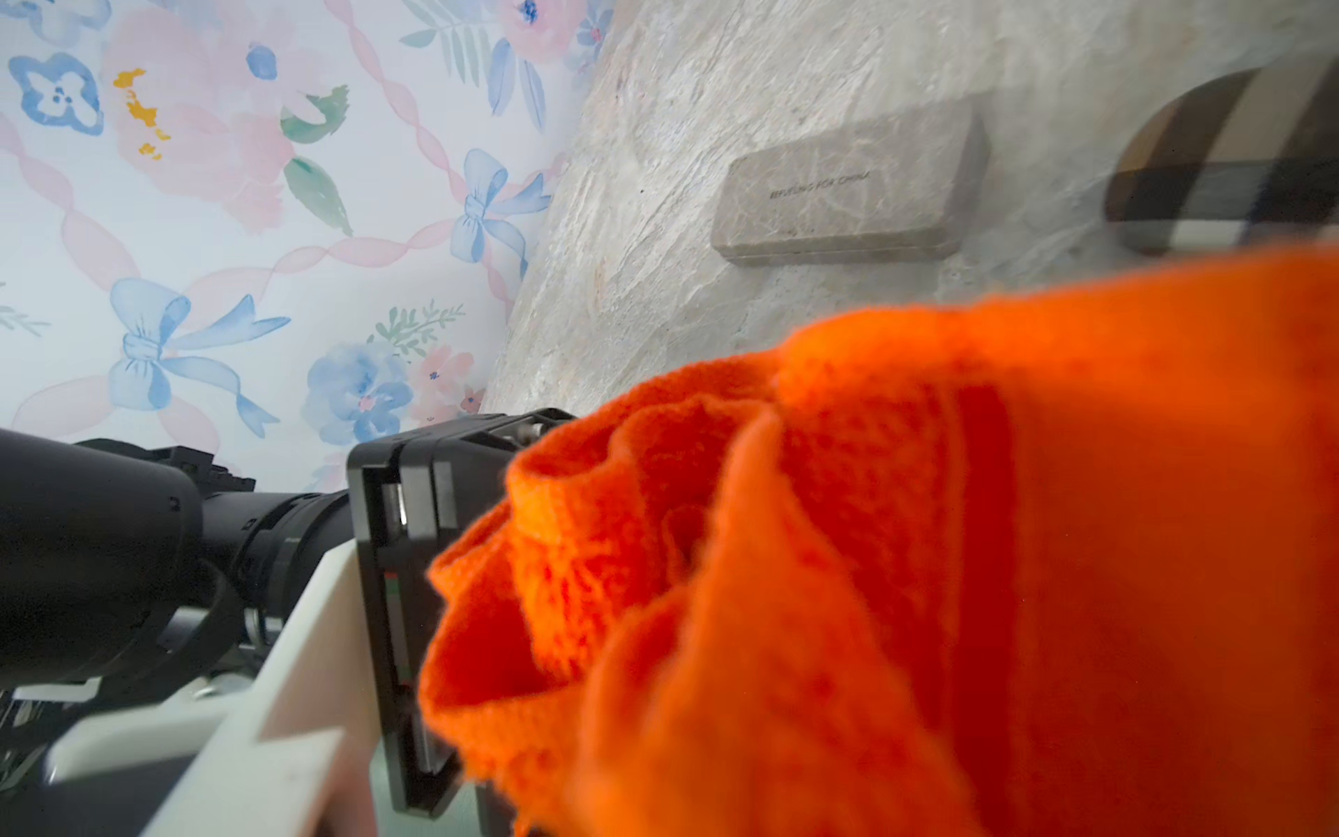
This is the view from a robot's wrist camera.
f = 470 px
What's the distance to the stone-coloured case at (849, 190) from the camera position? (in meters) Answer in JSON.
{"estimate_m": 0.277}
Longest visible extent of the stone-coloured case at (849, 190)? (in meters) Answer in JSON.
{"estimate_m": 0.164}
